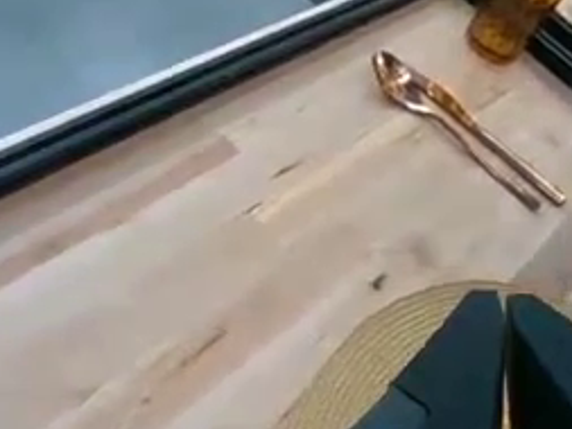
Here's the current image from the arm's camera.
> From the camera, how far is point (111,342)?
47.9 centimetres.
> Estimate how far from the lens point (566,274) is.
59.8 centimetres.
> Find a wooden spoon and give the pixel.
No wooden spoon visible.
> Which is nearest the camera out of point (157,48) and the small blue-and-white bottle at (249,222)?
No small blue-and-white bottle in view.
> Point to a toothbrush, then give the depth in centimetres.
Not in view.
